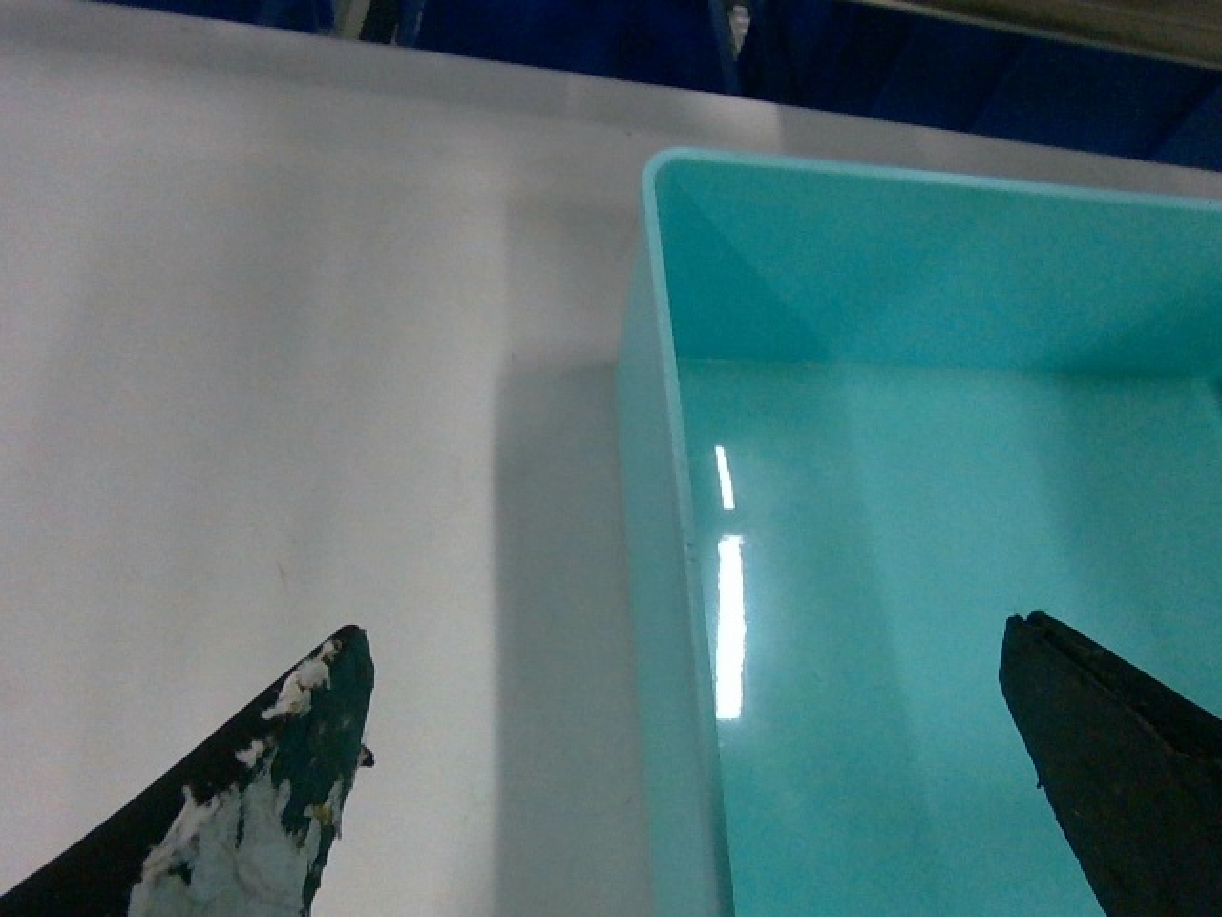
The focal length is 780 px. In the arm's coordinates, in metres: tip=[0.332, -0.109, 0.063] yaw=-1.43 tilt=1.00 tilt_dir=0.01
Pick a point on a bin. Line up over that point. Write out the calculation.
Bin: at (917, 575)
Spot straight below the gripper: (570, 770)
Gap right in the picture ≈ 0.126 m
Gap up in the picture ≈ 0.066 m
Picture right, in the arm's axes = (cos(yaw), sin(yaw)) = (cos(-1.43), sin(-1.43)) = (0.140, -0.990)
Picture up, in the arm's axes = (-sin(yaw), cos(yaw)) = (0.990, 0.140)
Move = gap right · picture right + gap up · picture up = 0.126 · (0.140, -0.990) + 0.066 · (0.990, 0.140) = (0.083, -0.116) m
New position = tip + move = (0.332, -0.109) + (0.083, -0.116) = (0.415, -0.225) m
Distance to move = √(0.083² + (-0.116)²) = 0.143 m
Already lined up (within 0.02 m)? 0.143 ≥ 0.02, so no
